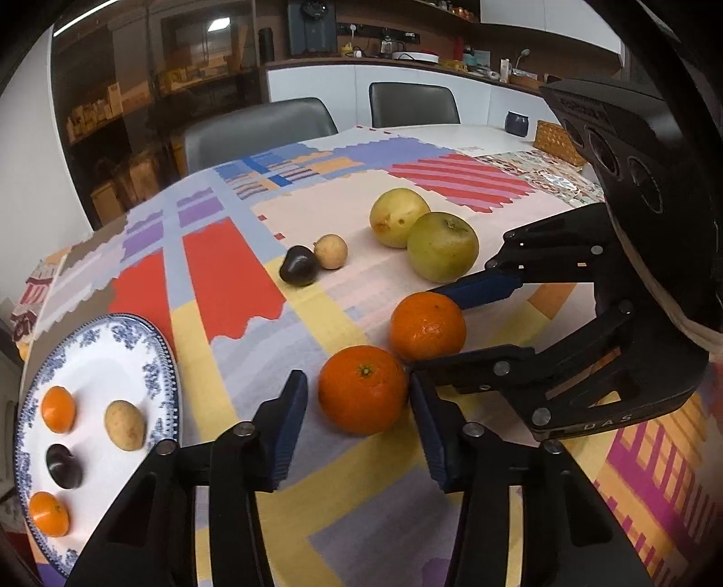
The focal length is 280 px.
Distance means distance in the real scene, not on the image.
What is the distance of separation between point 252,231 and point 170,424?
0.654ft

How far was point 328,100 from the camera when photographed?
91.3cm

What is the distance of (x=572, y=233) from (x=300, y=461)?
18.0cm

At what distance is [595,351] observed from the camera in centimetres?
7.5

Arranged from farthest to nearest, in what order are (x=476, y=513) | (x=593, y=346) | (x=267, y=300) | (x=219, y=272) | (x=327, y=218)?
(x=327, y=218) → (x=219, y=272) → (x=267, y=300) → (x=593, y=346) → (x=476, y=513)

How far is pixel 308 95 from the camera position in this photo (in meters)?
0.853

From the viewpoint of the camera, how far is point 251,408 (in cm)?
13.3

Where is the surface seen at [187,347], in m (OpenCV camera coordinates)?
(-0.115, 0.027, 0.160)

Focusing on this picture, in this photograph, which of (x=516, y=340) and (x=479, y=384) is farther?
(x=516, y=340)

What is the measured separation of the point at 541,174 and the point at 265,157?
53.8 cm

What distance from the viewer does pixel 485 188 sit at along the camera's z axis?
326 mm

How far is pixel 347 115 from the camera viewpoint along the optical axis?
3.305 ft

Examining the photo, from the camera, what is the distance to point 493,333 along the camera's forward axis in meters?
0.162

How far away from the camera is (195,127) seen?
42.1 centimetres

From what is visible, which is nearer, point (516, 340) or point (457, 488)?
point (457, 488)

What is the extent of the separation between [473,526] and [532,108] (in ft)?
6.826

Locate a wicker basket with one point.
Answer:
(558, 142)

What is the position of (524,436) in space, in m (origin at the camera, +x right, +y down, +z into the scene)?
(0.086, 0.067, 0.114)
